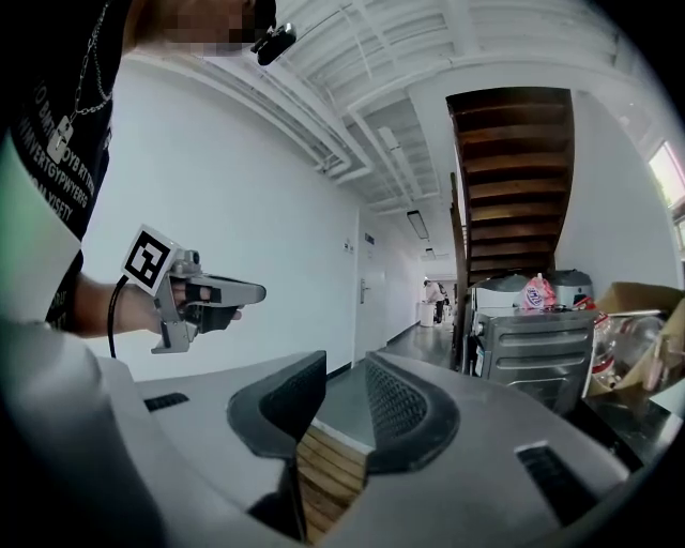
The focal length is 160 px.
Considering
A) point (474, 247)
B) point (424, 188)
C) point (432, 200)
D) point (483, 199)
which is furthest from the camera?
point (432, 200)

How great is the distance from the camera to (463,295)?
2.00m

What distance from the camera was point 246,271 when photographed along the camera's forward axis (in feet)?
3.26

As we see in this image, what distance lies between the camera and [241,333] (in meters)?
0.93

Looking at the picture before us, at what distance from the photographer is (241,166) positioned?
36.97 inches

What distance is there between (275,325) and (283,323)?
0.222ft

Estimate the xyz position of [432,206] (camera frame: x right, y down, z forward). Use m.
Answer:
(1.654, -1.262, 2.620)

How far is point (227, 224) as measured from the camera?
2.921 feet

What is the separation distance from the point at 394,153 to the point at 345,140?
522 millimetres

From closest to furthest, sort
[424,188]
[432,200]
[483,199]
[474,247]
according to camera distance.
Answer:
1. [483,199]
2. [474,247]
3. [424,188]
4. [432,200]

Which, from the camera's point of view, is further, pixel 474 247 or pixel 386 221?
pixel 386 221

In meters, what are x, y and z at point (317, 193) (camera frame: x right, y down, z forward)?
(-0.264, -0.846, 1.564)

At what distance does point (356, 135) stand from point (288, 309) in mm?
1850

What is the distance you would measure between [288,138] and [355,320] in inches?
85.26

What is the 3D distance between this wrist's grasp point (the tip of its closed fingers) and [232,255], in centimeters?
108.8

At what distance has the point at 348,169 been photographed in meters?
1.78

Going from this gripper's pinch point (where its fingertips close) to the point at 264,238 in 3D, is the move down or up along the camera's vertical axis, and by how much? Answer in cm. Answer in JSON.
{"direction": "up", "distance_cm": 32.2}

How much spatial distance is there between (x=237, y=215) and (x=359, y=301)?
5.414 feet

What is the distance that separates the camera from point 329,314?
63.73 inches

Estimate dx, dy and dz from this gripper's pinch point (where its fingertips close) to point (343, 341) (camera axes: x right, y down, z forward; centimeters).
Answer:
(0.9, 72.2, 167.4)

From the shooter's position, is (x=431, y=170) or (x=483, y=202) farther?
(x=431, y=170)

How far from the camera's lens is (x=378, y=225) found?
2738mm

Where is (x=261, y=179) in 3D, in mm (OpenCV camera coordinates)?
(-632, -744, 1078)

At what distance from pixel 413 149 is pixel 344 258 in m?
1.55

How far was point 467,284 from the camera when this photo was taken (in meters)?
2.00

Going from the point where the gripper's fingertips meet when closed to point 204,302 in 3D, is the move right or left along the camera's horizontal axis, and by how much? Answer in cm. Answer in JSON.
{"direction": "left", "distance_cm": 17.1}

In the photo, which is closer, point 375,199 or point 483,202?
point 483,202
